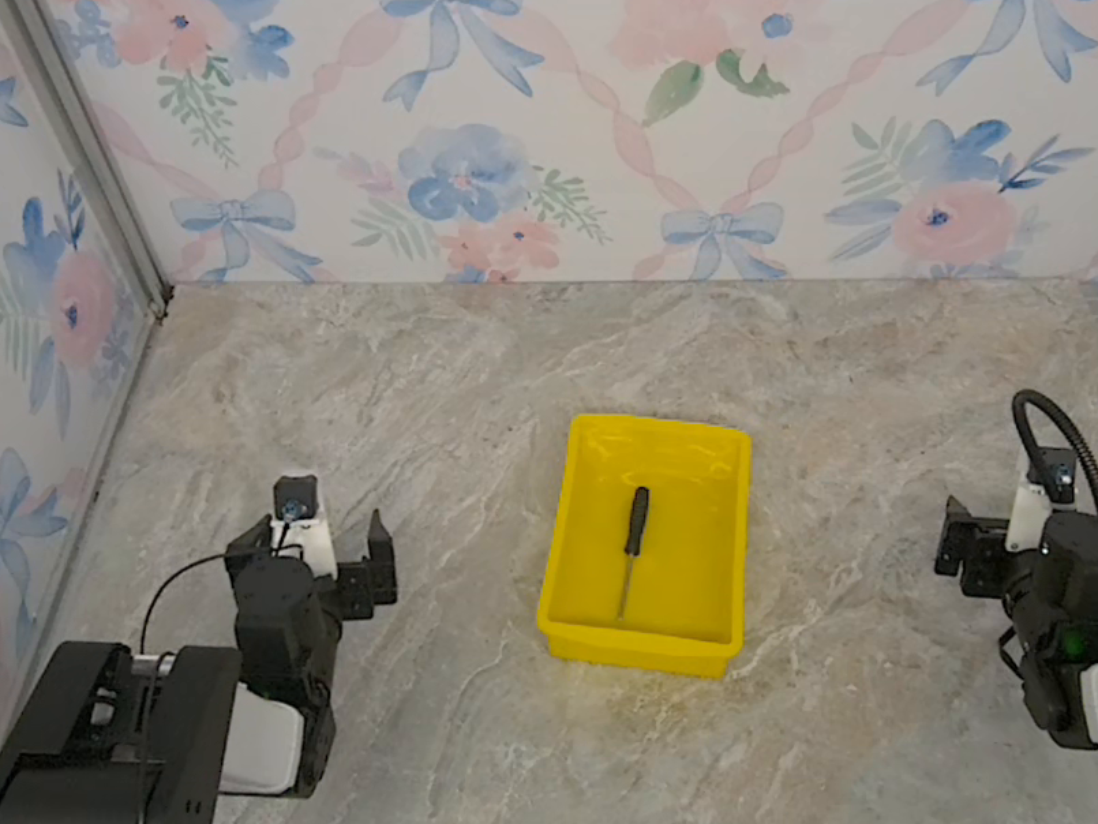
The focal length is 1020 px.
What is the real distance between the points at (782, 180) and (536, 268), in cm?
30.8
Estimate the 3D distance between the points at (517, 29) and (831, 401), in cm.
51.6
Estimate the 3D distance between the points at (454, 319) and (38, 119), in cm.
47.4
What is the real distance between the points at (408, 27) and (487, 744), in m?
0.68
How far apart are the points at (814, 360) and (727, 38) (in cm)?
36.8
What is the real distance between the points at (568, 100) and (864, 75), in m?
0.30
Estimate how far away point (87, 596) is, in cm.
98.1
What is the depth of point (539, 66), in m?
1.04
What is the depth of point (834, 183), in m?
1.15
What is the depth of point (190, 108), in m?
1.07
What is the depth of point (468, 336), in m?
1.18
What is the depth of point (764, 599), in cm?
97.4
